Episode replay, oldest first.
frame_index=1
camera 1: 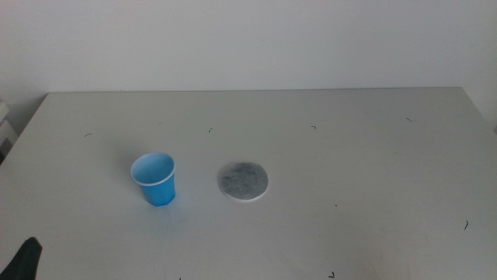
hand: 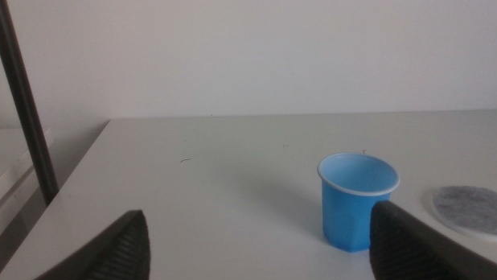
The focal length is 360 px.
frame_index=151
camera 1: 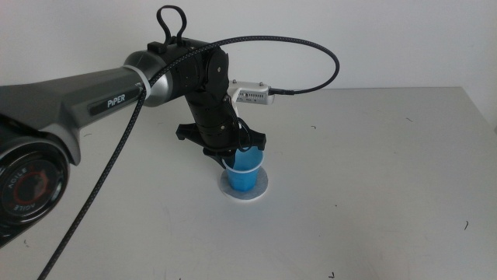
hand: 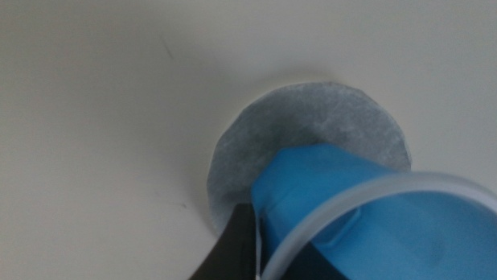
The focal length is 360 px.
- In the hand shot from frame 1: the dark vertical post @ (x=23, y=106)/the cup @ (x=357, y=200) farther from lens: dark vertical post
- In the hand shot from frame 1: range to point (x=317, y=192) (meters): 0.432
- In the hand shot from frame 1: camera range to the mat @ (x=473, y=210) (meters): 0.387
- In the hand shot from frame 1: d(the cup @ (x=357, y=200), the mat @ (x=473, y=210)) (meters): 0.170
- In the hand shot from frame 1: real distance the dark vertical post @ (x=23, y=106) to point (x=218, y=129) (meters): 0.279
